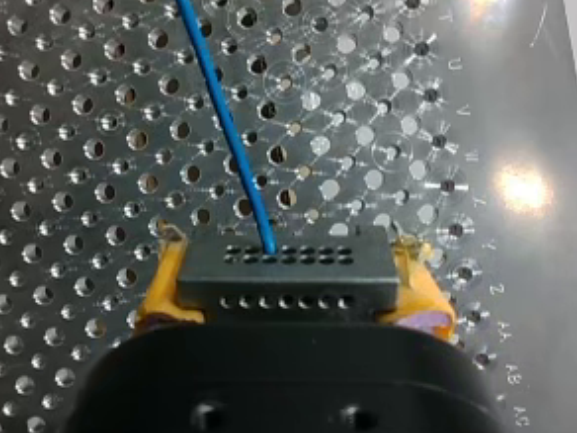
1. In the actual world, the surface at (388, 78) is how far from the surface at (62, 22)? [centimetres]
roughly 15.0 cm
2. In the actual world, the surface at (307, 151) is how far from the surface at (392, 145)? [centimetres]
roughly 3.9 cm
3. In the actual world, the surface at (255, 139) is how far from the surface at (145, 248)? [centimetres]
roughly 7.3 cm
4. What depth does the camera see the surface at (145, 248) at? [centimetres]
28.2 cm from the camera.
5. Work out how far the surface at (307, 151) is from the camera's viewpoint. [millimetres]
That's 277 mm.
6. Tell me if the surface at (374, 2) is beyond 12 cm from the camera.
yes
